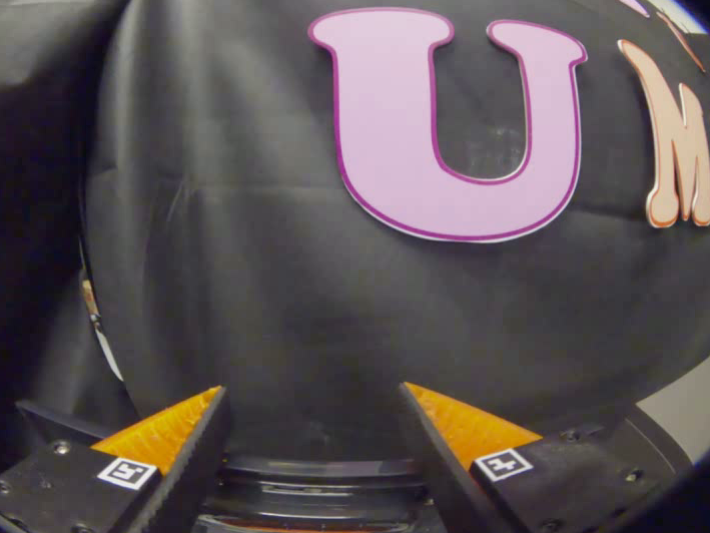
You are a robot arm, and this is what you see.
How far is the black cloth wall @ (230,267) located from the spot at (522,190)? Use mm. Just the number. 317
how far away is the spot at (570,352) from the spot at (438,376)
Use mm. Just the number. 192
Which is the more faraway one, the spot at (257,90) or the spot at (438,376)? spot at (438,376)
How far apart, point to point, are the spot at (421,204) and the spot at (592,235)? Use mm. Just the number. 219
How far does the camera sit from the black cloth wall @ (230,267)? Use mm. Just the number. 322
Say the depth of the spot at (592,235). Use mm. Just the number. 314
